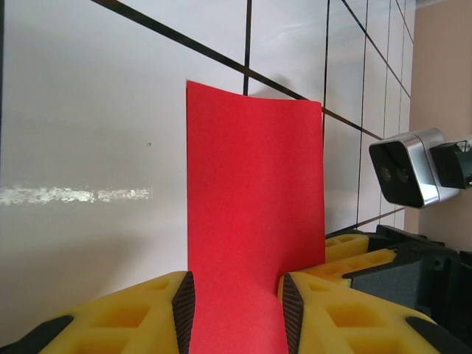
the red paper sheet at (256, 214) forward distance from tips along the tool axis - 6 cm
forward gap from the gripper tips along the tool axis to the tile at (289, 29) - 13 cm
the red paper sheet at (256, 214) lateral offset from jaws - Right 1 cm
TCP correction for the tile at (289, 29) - Right 3 cm / up 8 cm
